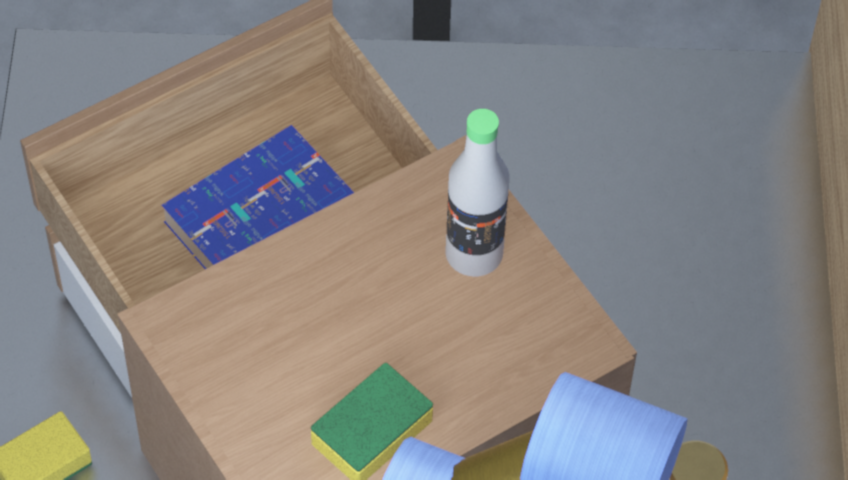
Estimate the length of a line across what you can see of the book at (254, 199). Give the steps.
Physical size ≈ 18.2 cm
Endpoints: (183, 244), (322, 158)
Apparent size = √((322 − 183)² + (244 − 158)²) = 163 px
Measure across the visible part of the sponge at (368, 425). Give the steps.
Physical size ≈ 11.0 cm
Endpoints: (329, 460), (413, 386)
Apparent size = √((413 − 329)² + (460 − 386)²) = 112 px
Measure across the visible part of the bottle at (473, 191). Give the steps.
Physical size ≈ 5.8 cm
Endpoints: (448, 190), (507, 194)
Apparent size = √((507 − 448)² + (194 − 190)²) = 59 px
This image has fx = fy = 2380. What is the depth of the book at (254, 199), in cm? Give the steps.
Distance from the camera = focal length × physical size / apparent size = 2380 × 18.2 / 163 = 265.7 cm
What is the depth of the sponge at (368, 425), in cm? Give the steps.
Distance from the camera = focal length × physical size / apparent size = 2380 × 11.0 / 112 = 233.8 cm
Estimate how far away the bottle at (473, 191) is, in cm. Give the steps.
Distance from the camera = focal length × physical size / apparent size = 2380 × 5.8 / 59 = 234.0 cm
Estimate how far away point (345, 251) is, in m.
2.469
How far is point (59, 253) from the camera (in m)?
2.674
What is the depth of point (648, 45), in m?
4.057
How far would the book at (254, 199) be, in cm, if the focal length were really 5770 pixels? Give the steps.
Distance from the camera = focal length × physical size / apparent size = 5770 × 18.2 / 163 = 644.3 cm
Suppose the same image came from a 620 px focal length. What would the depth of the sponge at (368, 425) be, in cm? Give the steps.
Distance from the camera = focal length × physical size / apparent size = 620 × 11.0 / 112 = 60.9 cm
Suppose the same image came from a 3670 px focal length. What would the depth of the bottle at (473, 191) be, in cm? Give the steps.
Distance from the camera = focal length × physical size / apparent size = 3670 × 5.8 / 59 = 360.8 cm
